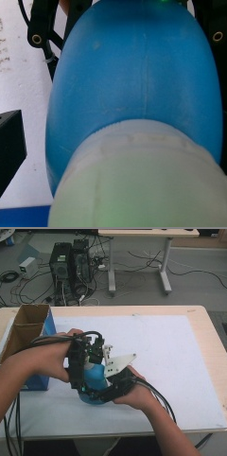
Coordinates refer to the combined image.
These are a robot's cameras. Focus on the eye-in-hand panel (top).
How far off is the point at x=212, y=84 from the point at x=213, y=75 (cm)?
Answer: 0.4 centimeters
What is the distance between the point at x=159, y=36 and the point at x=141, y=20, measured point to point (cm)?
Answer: 0.9 centimeters
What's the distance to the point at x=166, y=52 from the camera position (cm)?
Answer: 7.4 centimeters
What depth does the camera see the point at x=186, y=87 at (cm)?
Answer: 7.4 centimeters
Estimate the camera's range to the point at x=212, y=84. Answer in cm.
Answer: 7.8 centimeters
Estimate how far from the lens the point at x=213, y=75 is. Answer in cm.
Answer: 7.9 centimeters
